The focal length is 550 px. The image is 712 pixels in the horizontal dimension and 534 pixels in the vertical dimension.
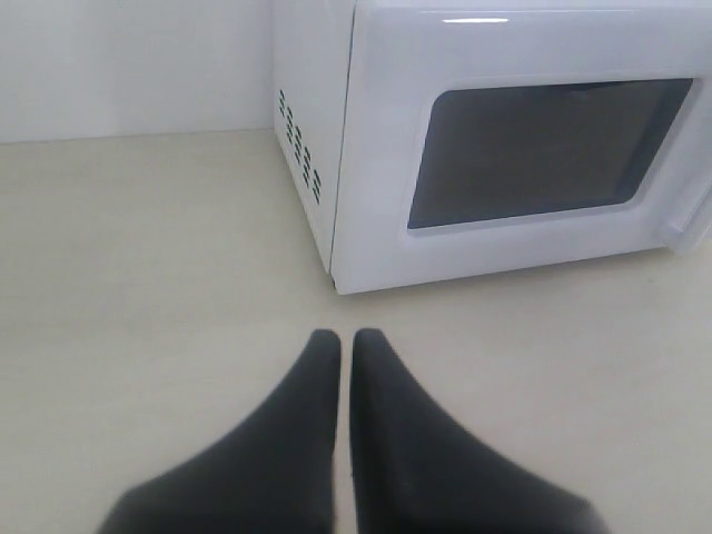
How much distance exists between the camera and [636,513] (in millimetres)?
353

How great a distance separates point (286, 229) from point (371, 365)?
44.9 centimetres

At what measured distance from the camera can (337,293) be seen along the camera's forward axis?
1.565ft

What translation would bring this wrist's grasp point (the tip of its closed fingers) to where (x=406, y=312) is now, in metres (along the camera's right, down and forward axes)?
(0.044, 0.028, 0.350)

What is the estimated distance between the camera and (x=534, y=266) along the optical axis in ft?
1.650

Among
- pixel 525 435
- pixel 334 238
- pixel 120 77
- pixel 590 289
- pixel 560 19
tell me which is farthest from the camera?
pixel 120 77

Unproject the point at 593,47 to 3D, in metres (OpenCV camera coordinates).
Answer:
(0.156, -0.127, 0.360)

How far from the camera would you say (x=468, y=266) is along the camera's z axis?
1.569 ft

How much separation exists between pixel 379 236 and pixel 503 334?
0.137m

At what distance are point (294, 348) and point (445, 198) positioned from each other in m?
0.167

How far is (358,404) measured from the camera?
9.7 centimetres

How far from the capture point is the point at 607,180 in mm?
461

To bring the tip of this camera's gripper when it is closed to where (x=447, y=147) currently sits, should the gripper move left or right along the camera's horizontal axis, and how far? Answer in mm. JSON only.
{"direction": "right", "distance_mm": 66}

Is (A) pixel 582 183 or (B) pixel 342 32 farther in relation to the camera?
(A) pixel 582 183

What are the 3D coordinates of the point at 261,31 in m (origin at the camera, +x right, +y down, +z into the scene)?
(-0.100, -0.229, 0.600)

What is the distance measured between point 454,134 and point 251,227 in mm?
236

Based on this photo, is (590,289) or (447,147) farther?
(590,289)

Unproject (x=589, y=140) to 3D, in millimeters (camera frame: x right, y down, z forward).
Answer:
(181, -78, 425)

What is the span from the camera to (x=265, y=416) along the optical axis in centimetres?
8.5

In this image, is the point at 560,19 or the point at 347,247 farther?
the point at 347,247

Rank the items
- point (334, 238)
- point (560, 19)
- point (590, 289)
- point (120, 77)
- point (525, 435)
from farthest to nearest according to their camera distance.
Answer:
point (120, 77), point (590, 289), point (334, 238), point (525, 435), point (560, 19)

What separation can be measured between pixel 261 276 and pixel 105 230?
162 millimetres

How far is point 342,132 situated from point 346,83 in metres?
0.036

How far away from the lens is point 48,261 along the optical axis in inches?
19.13

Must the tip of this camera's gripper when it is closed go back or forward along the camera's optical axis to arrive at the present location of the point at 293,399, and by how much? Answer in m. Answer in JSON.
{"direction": "back", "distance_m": 0.035}

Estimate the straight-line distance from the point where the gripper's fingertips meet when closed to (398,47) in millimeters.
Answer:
260

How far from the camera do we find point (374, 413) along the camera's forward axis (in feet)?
0.268
